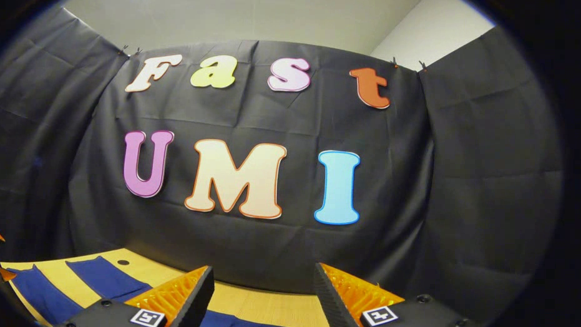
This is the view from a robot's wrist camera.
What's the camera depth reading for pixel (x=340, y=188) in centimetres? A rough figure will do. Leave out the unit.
70
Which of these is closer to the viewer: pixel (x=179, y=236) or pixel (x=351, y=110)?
pixel (x=179, y=236)
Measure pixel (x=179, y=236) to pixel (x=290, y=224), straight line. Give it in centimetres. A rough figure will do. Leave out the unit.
41
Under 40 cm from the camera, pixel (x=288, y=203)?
No.
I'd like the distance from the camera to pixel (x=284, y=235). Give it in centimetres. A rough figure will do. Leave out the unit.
64
